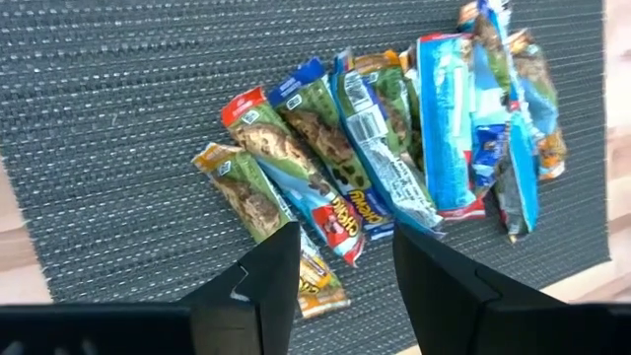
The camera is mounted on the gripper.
Question: Any idea how far the orange bar at (247, 198) is from the red-tipped bar at (296, 174) (centimetres)?
Answer: 3.3 centimetres

Question: Any idea how far pixel (186, 76) is from pixel (32, 283) (centimetres)?
Answer: 15.0 centimetres

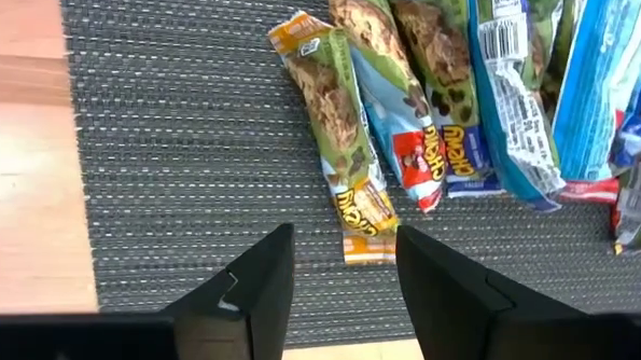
Question: Any idea how far the orange-wrapped bar at (334, 127) is from pixel (619, 68) (centimetres)?
Answer: 14.3 centimetres

Question: Any idea how far pixel (414, 213) is from pixel (241, 72) (centimetres)?
Answer: 13.2 centimetres

